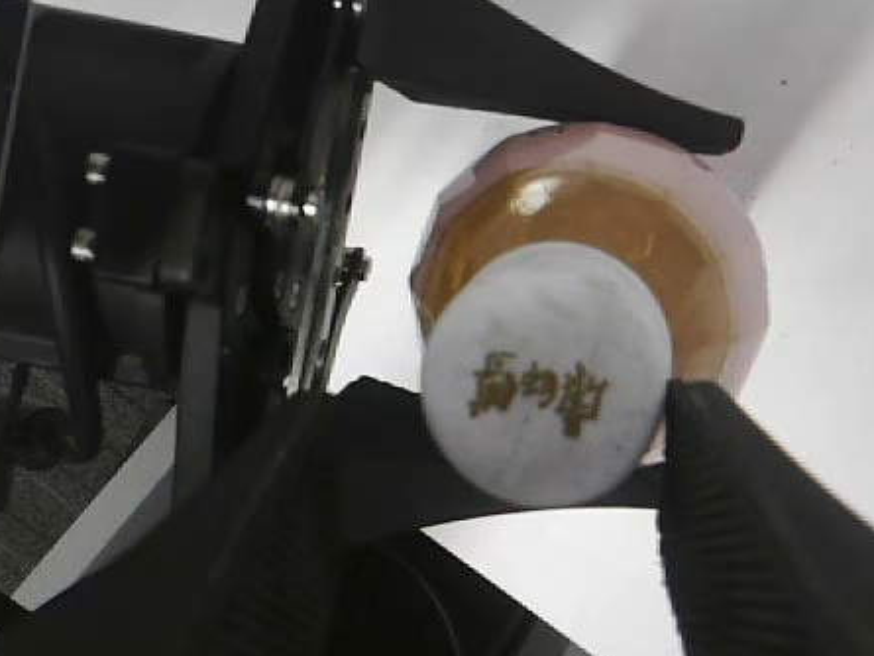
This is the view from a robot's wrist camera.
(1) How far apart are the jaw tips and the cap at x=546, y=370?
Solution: About 1.6 centimetres.
